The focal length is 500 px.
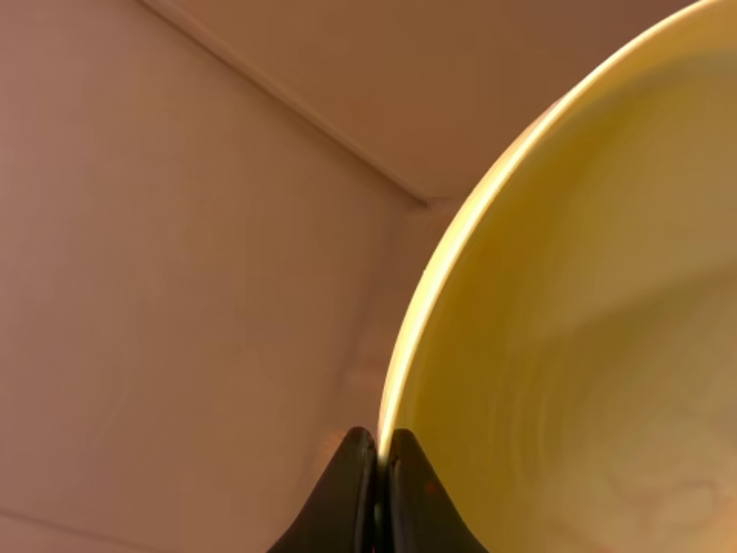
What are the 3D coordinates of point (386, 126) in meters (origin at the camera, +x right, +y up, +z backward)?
(0.024, 0.204, -0.680)

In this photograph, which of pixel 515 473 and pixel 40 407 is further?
pixel 40 407

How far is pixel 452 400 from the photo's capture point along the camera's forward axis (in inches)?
3.83

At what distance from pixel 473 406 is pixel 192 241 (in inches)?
25.81

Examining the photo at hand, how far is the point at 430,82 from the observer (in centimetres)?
56.3

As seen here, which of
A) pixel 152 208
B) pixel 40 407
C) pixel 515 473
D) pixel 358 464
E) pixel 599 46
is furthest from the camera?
pixel 152 208

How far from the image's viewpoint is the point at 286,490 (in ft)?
2.385

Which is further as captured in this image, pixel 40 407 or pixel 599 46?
pixel 40 407

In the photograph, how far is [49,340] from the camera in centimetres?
60.4

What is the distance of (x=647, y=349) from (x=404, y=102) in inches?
21.93

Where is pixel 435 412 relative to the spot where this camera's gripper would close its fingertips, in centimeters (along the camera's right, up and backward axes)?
(1.2, 0.8, -0.1)

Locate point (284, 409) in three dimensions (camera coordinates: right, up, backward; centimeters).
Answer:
(-12.3, -19.6, -73.7)

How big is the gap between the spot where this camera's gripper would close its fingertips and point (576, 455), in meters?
0.049

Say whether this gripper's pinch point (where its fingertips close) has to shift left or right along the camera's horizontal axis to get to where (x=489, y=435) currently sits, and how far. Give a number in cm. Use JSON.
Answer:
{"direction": "right", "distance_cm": 2.4}

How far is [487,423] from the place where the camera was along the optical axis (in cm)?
10.2

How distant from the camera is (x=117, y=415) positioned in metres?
0.631

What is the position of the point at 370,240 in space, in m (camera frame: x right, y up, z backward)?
(0.004, 0.060, -0.835)

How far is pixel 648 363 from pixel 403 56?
504mm

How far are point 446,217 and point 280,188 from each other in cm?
25.8

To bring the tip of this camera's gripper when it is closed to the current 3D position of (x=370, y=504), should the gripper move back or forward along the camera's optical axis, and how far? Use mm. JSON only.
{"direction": "back", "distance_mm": 20}

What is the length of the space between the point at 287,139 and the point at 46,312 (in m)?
0.406

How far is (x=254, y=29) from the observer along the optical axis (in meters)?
0.611

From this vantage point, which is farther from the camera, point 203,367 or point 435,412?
point 203,367

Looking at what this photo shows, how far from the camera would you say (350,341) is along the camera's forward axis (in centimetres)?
79.9

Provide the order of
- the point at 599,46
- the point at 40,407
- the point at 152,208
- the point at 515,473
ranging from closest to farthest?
the point at 515,473 → the point at 599,46 → the point at 40,407 → the point at 152,208

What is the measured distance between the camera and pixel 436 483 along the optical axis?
0.071 meters

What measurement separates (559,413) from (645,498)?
0.039 m
